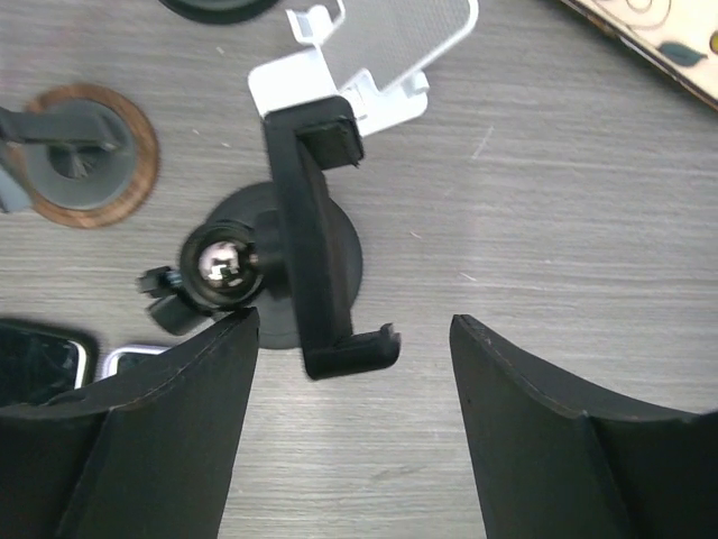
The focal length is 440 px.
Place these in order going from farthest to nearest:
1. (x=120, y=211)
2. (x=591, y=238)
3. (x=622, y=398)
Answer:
(x=591, y=238)
(x=120, y=211)
(x=622, y=398)

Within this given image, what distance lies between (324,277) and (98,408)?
60 mm

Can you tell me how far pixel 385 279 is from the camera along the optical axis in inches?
11.97

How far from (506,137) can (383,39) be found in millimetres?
132

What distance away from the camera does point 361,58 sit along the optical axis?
0.755 feet

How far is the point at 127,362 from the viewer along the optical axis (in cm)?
28.2

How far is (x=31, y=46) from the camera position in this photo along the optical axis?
0.926 feet

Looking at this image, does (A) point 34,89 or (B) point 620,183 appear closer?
(A) point 34,89

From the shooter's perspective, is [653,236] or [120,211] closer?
[120,211]

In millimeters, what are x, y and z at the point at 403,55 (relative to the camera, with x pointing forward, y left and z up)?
(212, -21, 103)

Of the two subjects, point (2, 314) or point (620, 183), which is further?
point (620, 183)

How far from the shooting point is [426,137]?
30.4cm

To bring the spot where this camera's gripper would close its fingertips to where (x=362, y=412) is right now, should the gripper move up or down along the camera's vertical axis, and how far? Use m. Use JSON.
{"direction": "down", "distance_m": 0.082}

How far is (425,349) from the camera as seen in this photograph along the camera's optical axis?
0.307 metres

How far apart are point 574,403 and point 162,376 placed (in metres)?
0.076

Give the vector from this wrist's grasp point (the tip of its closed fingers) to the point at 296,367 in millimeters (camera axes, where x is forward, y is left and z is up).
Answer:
(151, 41, -49)

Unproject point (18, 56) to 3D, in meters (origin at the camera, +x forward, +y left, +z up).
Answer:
(0.282, 0.221, 0.137)

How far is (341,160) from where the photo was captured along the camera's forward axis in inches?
5.38

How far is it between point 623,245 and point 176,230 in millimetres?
315

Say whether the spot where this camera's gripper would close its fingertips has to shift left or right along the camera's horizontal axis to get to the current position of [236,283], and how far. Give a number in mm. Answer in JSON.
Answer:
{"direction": "left", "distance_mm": 34}

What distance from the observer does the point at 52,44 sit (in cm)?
28.3

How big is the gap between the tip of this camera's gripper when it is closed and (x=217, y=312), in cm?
4.4

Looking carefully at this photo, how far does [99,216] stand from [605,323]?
356 millimetres

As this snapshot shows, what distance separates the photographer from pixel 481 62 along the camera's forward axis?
0.306m

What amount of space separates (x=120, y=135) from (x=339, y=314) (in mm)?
239

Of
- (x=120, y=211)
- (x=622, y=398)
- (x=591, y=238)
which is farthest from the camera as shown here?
(x=591, y=238)

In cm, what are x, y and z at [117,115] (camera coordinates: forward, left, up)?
(27.9, 15.6, 9.8)
